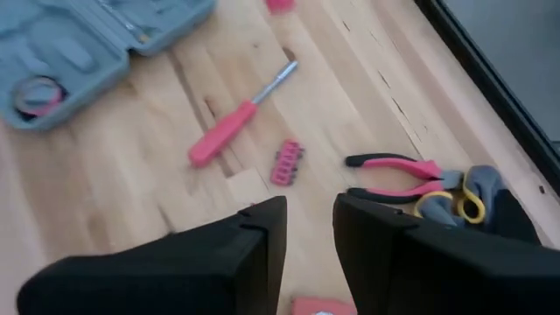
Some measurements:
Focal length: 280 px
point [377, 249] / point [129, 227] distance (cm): 26.1
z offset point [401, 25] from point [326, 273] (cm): 11.7
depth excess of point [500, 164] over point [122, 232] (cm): 9.2
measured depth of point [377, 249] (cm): 7.1
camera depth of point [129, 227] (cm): 26.6
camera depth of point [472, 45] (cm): 38.8
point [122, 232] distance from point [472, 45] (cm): 48.8
